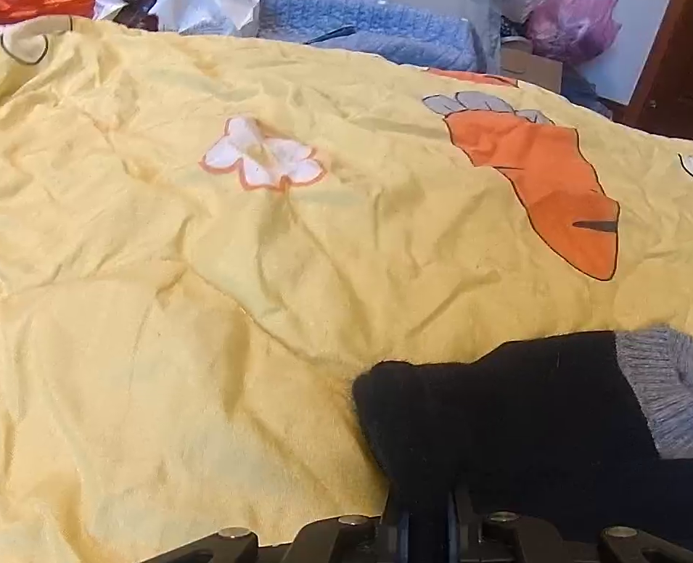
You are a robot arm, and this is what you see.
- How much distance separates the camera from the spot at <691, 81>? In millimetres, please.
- Roughly 1745 millimetres.
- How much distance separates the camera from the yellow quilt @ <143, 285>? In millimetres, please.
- Roughly 194 millimetres.
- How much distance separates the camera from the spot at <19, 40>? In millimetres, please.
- Roughly 315 millimetres.
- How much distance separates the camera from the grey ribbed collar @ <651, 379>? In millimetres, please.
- Roughly 187 millimetres.
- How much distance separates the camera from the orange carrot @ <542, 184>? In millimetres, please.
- Roughly 282 millimetres.
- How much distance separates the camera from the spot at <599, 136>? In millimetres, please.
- Roughly 344 millimetres.
